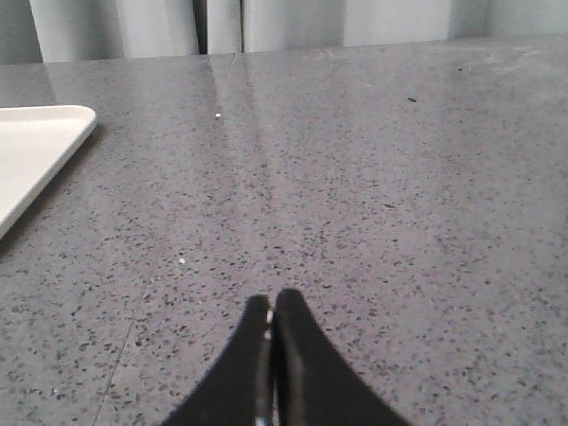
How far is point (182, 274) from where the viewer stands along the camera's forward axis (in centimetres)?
25.1

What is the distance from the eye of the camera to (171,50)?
0.603m

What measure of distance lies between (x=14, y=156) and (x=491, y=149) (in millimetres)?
334

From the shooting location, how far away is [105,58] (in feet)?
2.123

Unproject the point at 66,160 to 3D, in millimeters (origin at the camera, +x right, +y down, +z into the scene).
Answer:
(-149, -36, 352)

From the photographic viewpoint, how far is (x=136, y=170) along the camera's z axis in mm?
352

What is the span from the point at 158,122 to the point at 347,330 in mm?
276

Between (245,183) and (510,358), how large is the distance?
7.17 inches

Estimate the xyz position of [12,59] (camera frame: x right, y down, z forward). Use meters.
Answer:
(-0.339, -0.191, 0.640)

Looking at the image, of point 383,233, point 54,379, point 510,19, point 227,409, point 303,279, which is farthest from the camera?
point 510,19

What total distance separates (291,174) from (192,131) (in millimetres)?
112

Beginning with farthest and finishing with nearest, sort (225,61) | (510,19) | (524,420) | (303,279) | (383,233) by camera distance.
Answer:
1. (510,19)
2. (225,61)
3. (383,233)
4. (303,279)
5. (524,420)

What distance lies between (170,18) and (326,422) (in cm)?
58.8

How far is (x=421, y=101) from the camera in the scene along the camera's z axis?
1.426ft

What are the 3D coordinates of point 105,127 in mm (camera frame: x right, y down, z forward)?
(-146, -70, 423)

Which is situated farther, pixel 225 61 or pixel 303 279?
pixel 225 61

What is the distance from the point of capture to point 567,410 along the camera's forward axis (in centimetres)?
18.0

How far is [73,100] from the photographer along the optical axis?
1.604 feet

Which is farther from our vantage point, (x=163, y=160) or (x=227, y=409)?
(x=163, y=160)

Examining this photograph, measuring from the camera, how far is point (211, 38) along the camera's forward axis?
0.601 metres

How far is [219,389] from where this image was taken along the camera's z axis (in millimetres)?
77

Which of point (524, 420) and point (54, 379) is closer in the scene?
point (524, 420)

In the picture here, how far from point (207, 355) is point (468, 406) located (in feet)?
0.316
